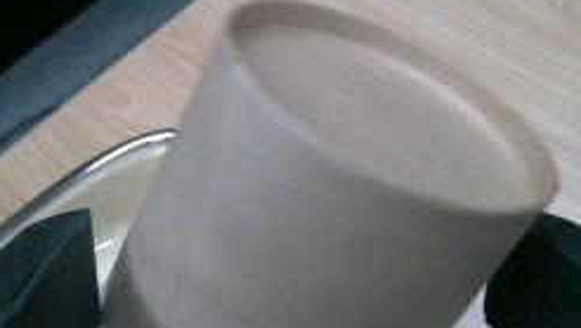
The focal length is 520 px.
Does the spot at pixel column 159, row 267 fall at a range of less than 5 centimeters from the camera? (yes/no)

No.

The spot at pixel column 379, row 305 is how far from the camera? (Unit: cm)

Approximately 6.7 centimeters.

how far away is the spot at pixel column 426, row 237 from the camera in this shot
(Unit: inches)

Approximately 2.5 inches.

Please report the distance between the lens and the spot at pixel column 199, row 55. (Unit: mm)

Approximately 361 millimeters.

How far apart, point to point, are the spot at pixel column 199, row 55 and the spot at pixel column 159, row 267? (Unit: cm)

Approximately 30.3 centimeters.

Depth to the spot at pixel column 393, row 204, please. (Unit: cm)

Approximately 6.0 centimeters.

